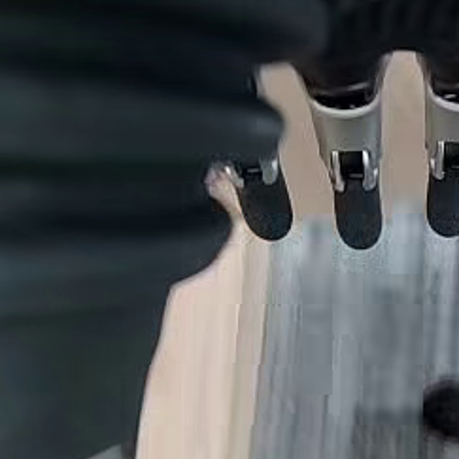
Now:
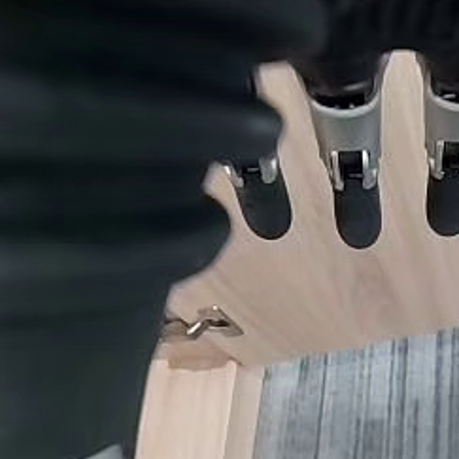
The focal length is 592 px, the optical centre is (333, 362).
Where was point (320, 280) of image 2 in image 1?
hidden
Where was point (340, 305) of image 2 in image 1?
hidden
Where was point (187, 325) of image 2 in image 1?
hidden
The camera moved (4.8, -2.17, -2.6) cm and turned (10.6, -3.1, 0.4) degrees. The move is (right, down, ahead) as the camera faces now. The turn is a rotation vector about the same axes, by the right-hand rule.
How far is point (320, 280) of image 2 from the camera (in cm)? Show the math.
Same point in image 1: hidden, so can't triangulate
Depth by eye ~ 47.9 cm
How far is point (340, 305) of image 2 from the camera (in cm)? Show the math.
Same point in image 1: hidden, so can't triangulate
Depth by eye ~ 53.1 cm
